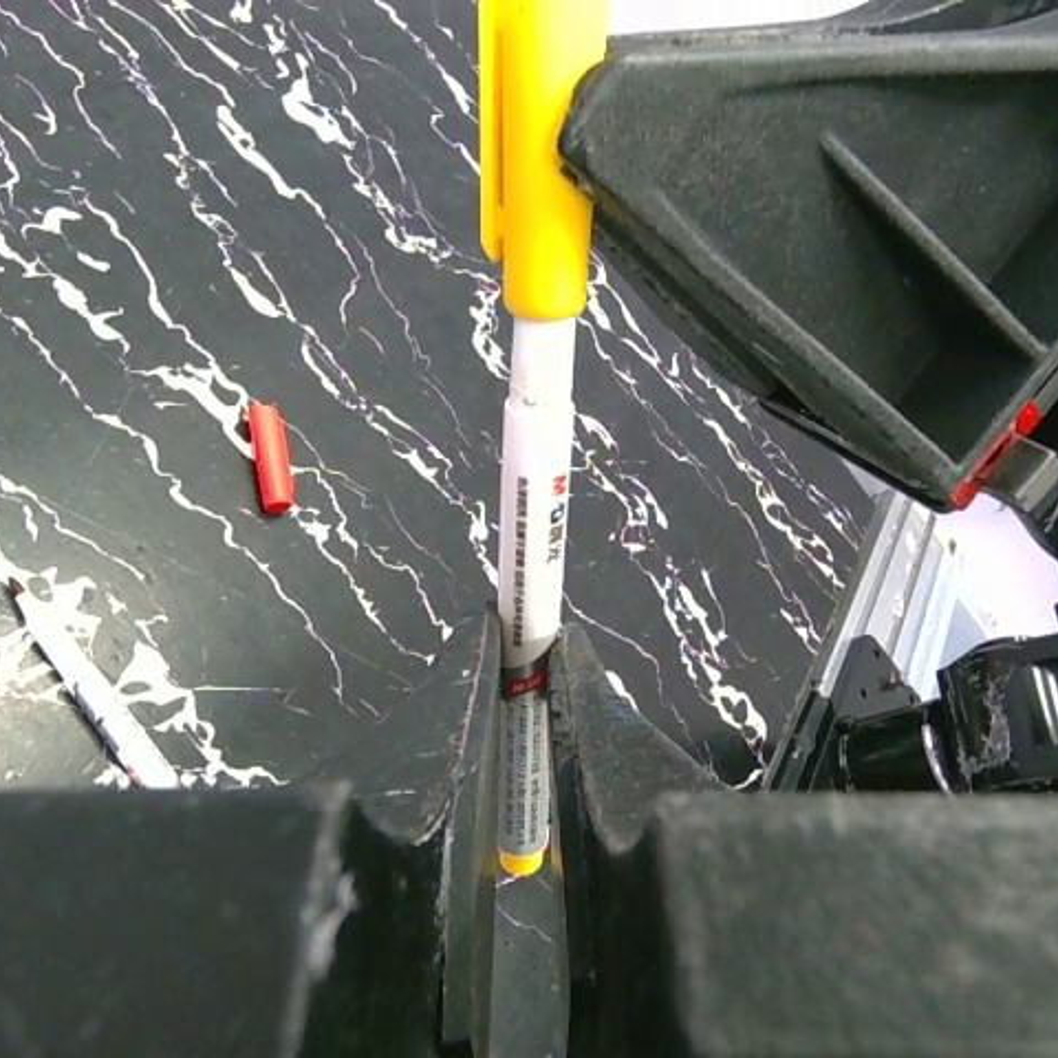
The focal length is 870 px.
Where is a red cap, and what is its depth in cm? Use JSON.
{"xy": [265, 419], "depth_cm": 33.5}
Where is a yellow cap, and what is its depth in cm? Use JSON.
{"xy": [538, 45], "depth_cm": 9.5}
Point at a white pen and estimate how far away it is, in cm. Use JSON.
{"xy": [126, 739], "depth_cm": 26.1}
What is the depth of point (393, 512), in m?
0.369
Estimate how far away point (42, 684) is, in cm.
26.0
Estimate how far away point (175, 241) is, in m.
0.354
